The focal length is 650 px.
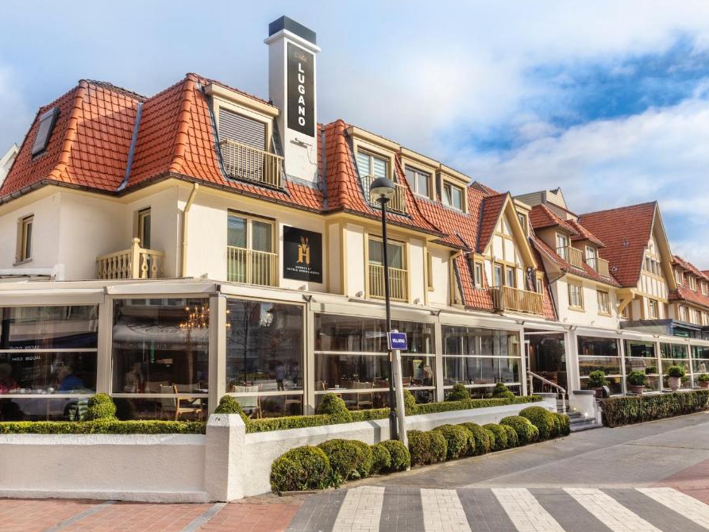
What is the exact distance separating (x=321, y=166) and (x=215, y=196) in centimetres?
438

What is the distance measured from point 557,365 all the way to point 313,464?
1625cm

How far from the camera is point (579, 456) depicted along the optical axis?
15.0 m

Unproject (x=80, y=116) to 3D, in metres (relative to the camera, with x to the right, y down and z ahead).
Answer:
(-6.43, -3.51, 15.43)

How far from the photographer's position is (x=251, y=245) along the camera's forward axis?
15.5 metres

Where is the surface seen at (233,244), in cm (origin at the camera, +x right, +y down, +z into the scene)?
(-281, -49, 1521)

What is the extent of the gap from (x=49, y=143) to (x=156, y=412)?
834cm

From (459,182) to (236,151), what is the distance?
10.9m

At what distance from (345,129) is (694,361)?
25.7m

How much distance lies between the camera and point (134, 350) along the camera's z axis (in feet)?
38.4

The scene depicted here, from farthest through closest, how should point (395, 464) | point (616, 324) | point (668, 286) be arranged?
point (668, 286) → point (616, 324) → point (395, 464)

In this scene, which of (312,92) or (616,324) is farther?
(616,324)

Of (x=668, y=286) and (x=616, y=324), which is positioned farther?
(x=668, y=286)

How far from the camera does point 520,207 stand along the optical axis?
28.4m

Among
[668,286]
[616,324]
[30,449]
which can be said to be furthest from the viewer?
[668,286]

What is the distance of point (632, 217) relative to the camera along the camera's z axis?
130ft

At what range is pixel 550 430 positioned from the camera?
1758 cm

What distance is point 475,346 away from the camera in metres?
18.6

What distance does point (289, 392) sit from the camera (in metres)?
12.8

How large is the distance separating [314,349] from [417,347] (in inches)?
158

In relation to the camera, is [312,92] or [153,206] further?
[312,92]

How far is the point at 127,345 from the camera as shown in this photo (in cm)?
1171

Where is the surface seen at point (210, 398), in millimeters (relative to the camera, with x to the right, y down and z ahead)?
(-2520, 2308, 11402)
